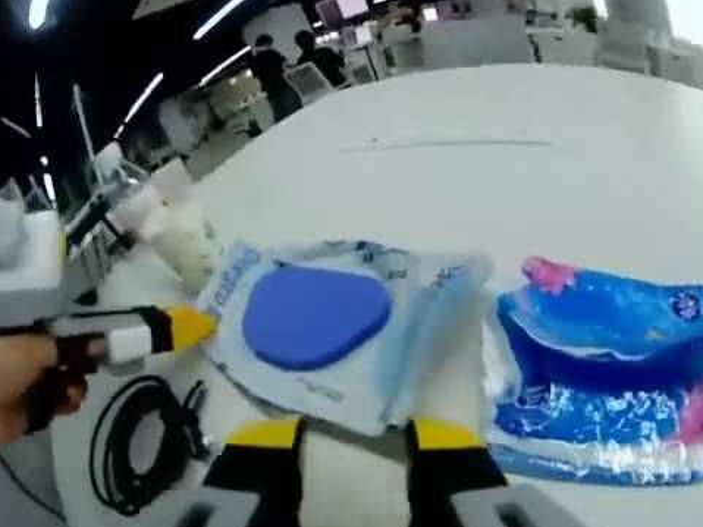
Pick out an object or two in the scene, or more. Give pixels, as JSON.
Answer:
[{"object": "cable", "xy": [141, 441]}]

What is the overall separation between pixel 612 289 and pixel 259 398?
0.21m

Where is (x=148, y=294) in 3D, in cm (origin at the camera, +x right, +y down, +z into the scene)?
(-26.9, 3.7, 34.3)

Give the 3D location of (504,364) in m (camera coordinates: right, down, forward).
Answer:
(0.060, 0.039, 0.106)

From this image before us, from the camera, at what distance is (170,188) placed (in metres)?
1.79

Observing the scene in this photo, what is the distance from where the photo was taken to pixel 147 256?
0.47 meters

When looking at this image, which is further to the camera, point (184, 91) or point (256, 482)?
point (184, 91)

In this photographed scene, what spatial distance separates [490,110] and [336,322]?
0.39m

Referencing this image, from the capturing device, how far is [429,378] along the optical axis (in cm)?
13.9

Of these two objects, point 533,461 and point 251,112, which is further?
point 251,112

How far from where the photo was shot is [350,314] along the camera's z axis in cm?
17.1

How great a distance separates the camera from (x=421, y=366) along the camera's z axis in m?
0.13

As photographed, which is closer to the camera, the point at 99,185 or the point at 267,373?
the point at 267,373

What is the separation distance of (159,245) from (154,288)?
150 millimetres

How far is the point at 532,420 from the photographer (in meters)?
0.10

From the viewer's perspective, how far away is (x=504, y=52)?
0.84 m

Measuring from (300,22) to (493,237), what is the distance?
18.038 feet

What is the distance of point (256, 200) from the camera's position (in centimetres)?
41.2
